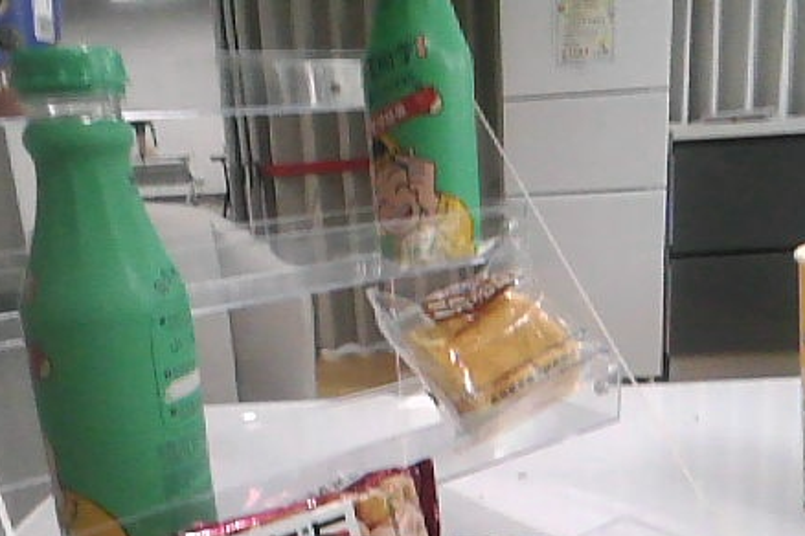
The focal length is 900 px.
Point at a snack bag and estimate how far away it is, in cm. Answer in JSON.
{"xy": [493, 357], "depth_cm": 49.9}
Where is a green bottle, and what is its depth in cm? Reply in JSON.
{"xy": [105, 298], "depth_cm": 34.9}
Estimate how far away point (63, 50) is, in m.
0.327
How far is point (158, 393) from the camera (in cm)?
36.6
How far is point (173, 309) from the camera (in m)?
0.365
